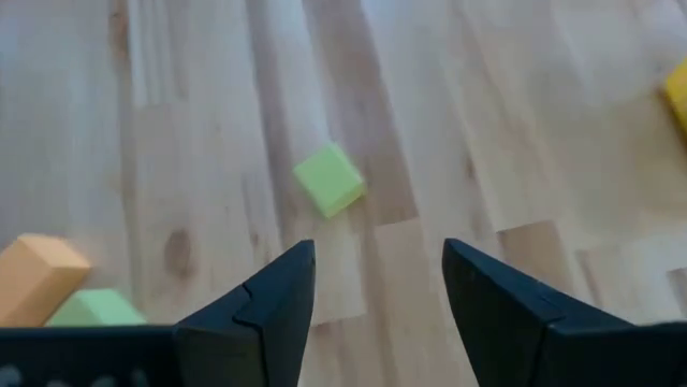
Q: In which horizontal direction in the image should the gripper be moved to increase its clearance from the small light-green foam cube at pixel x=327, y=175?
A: Right
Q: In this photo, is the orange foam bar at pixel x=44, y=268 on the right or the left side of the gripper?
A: Left
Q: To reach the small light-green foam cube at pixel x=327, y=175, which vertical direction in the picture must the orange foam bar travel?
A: Up
